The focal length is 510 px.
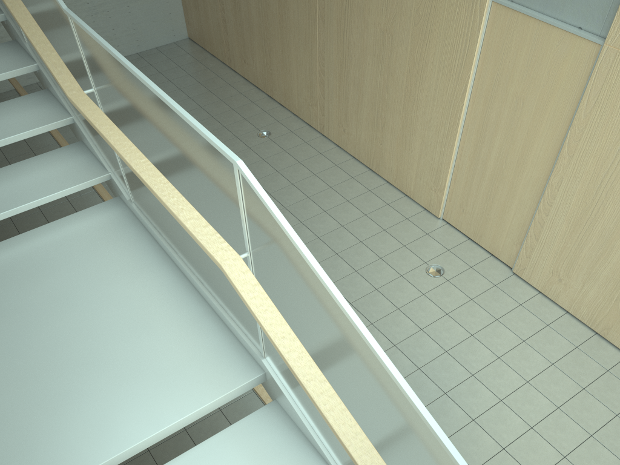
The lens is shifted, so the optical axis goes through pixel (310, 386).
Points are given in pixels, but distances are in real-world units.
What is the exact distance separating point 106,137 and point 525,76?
3.43 metres

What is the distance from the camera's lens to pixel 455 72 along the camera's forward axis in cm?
454

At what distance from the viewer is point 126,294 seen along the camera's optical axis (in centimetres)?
282

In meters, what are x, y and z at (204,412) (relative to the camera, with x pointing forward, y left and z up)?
(2.43, 0.50, -0.12)

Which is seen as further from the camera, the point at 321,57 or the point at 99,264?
the point at 321,57

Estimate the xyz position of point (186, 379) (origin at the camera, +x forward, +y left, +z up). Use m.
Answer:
(2.49, 0.60, 0.03)

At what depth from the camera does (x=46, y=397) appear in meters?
2.44

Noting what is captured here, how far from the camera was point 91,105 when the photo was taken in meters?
2.45

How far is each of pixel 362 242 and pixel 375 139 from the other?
1373mm

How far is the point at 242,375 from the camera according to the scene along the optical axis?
249 centimetres

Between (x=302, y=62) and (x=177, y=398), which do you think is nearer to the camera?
(x=177, y=398)

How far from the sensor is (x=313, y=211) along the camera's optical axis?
5.76 m

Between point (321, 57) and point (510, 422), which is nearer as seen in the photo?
point (510, 422)

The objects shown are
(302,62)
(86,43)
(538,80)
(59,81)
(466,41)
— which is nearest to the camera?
(86,43)

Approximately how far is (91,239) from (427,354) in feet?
9.29

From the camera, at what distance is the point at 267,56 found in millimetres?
6823

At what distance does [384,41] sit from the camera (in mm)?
5047

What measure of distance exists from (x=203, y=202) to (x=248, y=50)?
252 inches

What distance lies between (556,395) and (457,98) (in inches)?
110

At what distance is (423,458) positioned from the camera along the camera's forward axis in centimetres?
157

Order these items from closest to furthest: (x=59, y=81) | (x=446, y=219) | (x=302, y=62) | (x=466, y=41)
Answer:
(x=59, y=81) < (x=466, y=41) < (x=446, y=219) < (x=302, y=62)

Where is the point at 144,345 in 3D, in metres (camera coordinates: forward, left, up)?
(2.61, 0.84, 0.21)

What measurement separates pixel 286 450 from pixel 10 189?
2.41 metres
